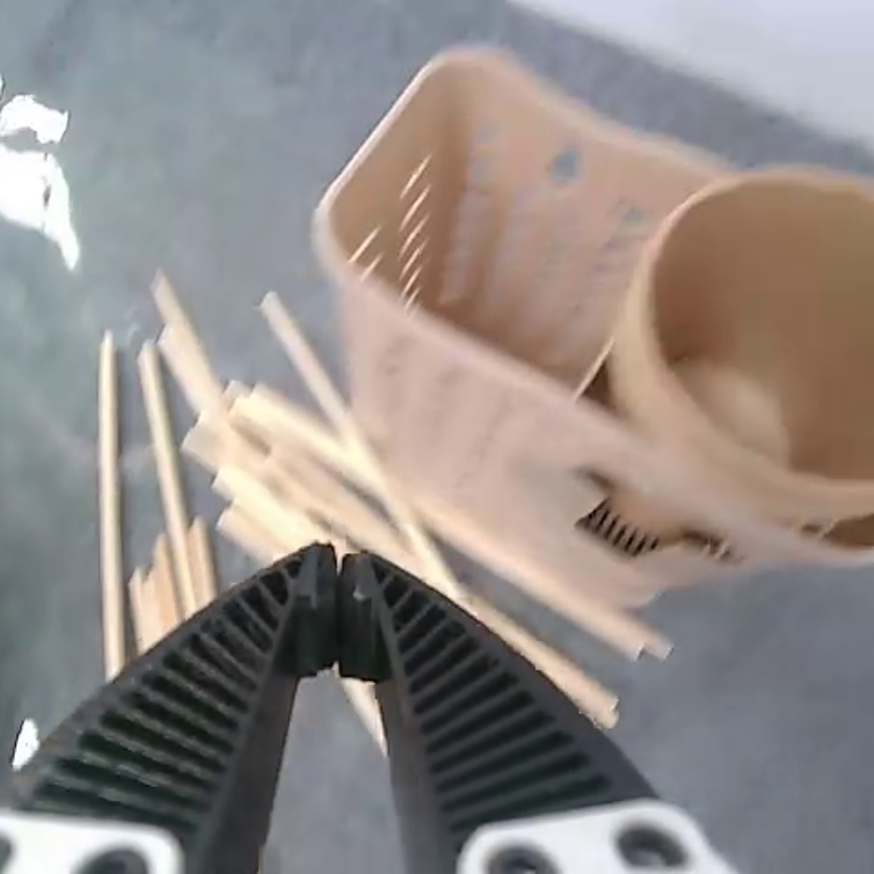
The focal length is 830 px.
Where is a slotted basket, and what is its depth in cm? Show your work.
Position in the image: (445, 392)
Opposite edges: (415, 77), (712, 574)
Span in the image = sqrt((712 - 415)^2 + (574 - 77)^2) = 579 px
True span: about 15.8 cm
Distance = focal length * true span / span in the image = 830 * 15.8 / 579 = 22.6 cm
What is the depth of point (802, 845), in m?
0.300
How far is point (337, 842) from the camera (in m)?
0.299
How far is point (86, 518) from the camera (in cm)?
33.2
